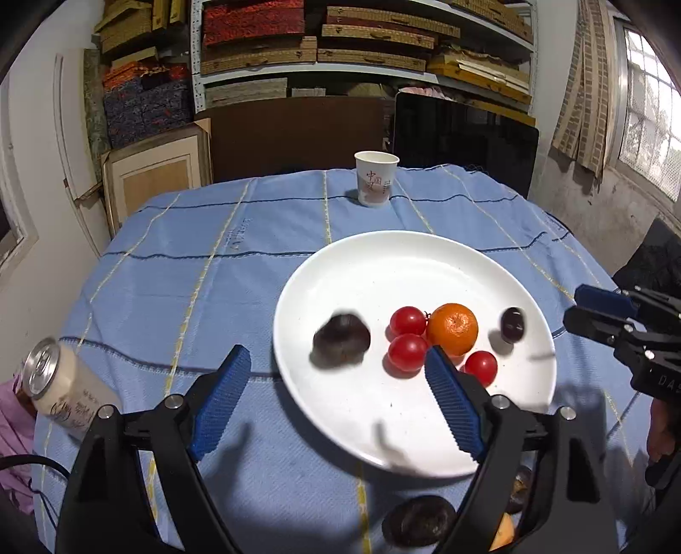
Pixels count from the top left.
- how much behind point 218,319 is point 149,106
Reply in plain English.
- Point 149,106 is 60.3 cm farther back.
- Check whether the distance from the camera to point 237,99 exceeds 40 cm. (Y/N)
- Y.
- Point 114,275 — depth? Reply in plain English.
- 26.6 cm, roughly.
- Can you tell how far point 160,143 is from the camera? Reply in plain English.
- Maybe 90.1 cm.
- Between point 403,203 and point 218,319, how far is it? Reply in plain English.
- roughly 35.3 cm
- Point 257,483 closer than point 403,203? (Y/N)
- Y.
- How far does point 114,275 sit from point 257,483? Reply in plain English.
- approx 32.2 cm
